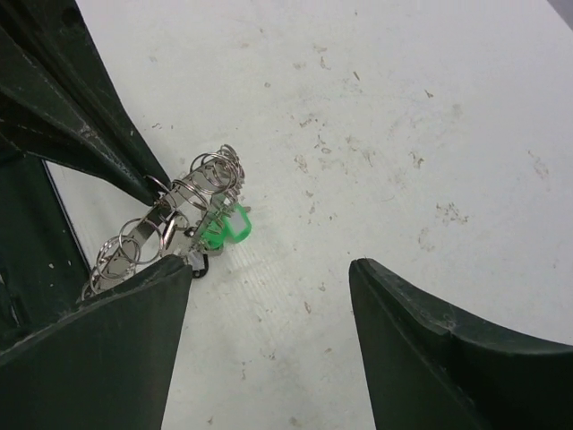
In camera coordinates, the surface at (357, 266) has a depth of 0.135m.
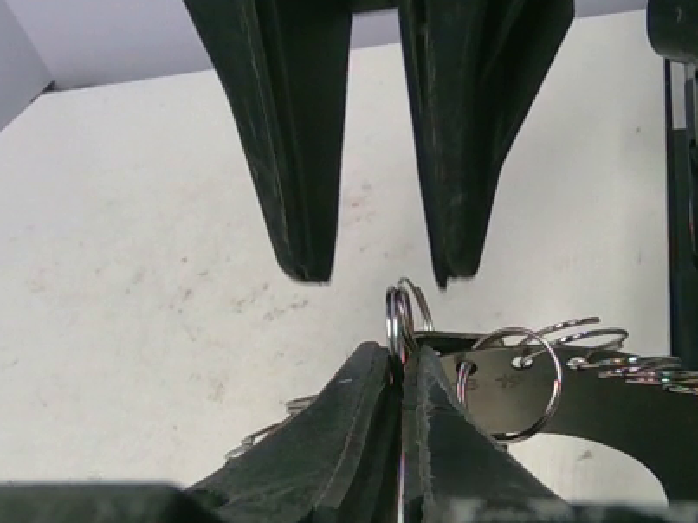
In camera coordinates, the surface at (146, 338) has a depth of 0.507m.
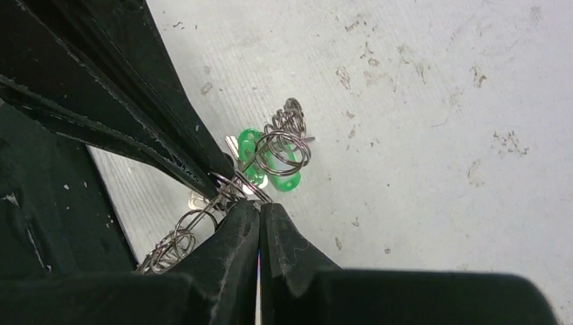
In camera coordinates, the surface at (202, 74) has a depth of 0.323m.
